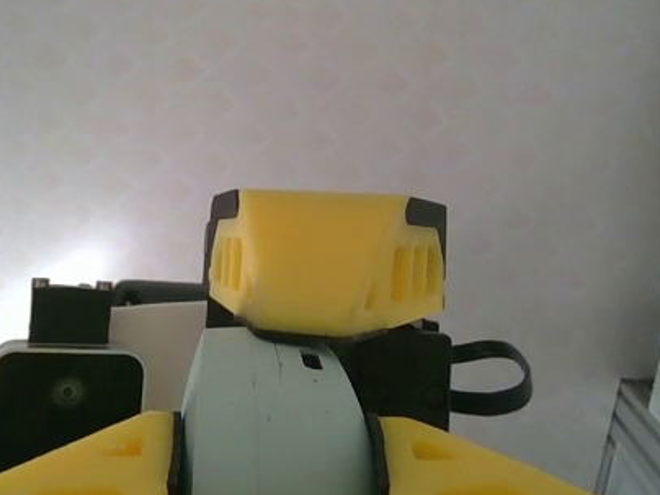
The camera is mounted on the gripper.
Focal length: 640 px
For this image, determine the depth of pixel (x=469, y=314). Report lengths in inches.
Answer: 29.6
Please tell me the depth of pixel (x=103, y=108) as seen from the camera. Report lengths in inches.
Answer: 26.6
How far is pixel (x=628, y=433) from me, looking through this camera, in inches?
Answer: 29.6
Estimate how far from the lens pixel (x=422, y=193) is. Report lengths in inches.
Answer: 28.0
